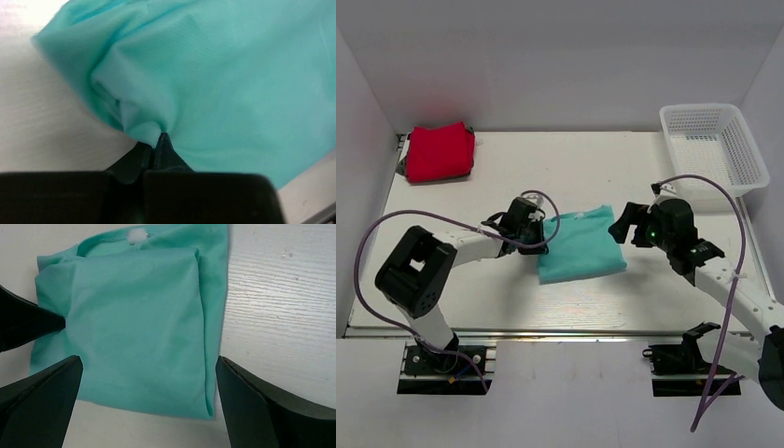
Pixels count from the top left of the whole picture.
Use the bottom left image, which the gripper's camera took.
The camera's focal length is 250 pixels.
**What's the straight-line gap from fingertip to the teal t-shirt located at [140, 319]? No need to be exact.**
approx. 122mm

